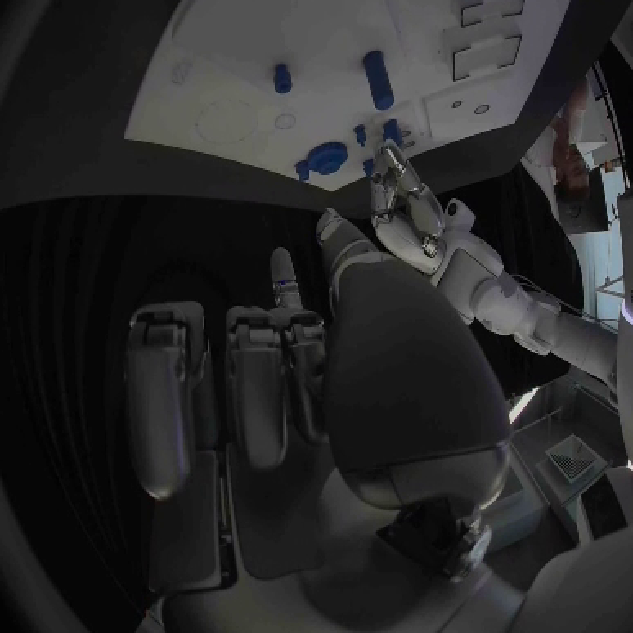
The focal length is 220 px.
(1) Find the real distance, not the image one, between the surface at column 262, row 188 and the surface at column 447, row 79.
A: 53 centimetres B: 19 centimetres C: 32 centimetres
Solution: C
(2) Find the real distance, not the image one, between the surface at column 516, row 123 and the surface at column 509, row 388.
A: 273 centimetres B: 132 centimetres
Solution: B
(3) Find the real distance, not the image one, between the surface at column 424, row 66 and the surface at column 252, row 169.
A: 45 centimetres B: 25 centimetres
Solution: B
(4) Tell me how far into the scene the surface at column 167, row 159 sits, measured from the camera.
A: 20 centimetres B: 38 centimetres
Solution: A
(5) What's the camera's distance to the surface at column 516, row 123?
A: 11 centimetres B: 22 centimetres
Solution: B
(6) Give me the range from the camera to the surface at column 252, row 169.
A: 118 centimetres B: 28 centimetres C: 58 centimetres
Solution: B
